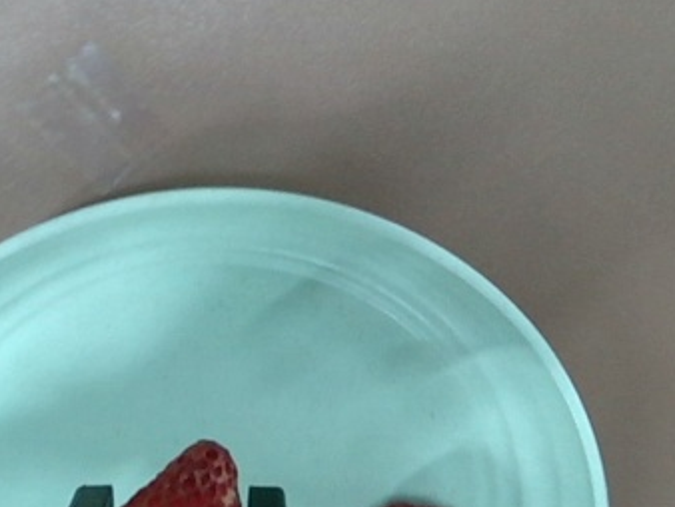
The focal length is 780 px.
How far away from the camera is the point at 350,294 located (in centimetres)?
19.0

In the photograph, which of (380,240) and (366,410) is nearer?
(380,240)

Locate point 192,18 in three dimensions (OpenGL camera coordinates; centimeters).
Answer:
(-3.4, 5.5, -17.9)

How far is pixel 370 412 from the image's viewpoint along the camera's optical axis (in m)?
0.20

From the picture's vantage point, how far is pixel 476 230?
20.6 centimetres

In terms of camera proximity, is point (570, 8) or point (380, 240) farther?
point (570, 8)

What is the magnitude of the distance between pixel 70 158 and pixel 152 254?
0.03 meters

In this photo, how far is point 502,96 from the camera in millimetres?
200

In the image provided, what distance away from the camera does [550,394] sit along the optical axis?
7.74 inches

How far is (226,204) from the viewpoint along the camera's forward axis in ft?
0.55

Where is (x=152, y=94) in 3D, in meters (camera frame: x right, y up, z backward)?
(-0.044, 0.038, -0.180)

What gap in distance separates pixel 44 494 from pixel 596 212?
0.16m

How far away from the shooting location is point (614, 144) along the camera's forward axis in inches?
8.25

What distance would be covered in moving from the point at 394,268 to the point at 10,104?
0.10m

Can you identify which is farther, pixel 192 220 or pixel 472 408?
pixel 472 408

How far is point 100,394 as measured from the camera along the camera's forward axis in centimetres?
18.6

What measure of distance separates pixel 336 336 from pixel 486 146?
6.1 cm

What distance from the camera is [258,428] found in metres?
0.20

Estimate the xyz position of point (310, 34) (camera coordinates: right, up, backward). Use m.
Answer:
(-0.007, 0.053, -0.186)

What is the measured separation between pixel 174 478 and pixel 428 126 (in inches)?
4.15
